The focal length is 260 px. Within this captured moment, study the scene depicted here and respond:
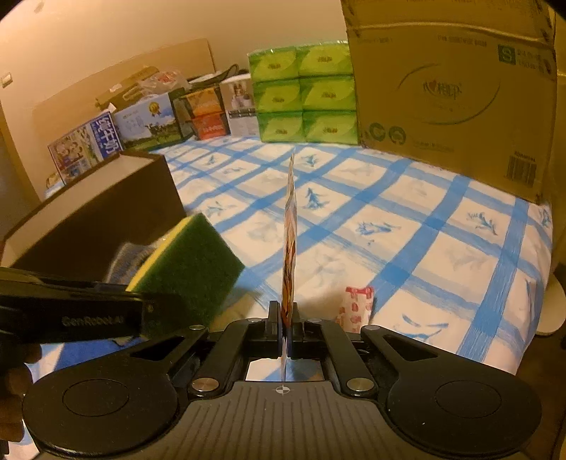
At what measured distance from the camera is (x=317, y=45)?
45.9cm

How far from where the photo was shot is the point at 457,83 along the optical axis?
0.30m

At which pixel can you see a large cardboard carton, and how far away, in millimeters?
(453, 88), 312 millimeters

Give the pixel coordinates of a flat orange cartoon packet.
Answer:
(289,247)

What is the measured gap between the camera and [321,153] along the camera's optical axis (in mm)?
536

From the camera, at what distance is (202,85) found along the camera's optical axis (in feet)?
4.31

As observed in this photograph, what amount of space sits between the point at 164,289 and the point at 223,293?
60 mm

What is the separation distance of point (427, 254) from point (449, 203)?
126mm

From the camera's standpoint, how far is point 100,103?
3.638ft

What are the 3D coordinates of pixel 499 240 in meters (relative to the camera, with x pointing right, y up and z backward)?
(0.286, 0.005, -0.261)

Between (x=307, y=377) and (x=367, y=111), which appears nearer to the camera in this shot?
(x=307, y=377)

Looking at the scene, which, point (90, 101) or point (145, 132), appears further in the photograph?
point (90, 101)

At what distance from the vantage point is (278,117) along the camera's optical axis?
2.002ft

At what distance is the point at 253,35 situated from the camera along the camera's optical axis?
1.19 meters

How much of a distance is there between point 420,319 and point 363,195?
8.90 inches

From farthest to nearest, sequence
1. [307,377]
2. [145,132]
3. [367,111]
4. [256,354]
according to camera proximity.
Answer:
[145,132], [367,111], [307,377], [256,354]

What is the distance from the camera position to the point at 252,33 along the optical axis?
1.17 m

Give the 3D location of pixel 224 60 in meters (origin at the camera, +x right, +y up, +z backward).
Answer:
(-0.414, 1.300, -1.510)

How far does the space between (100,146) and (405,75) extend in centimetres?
100.7
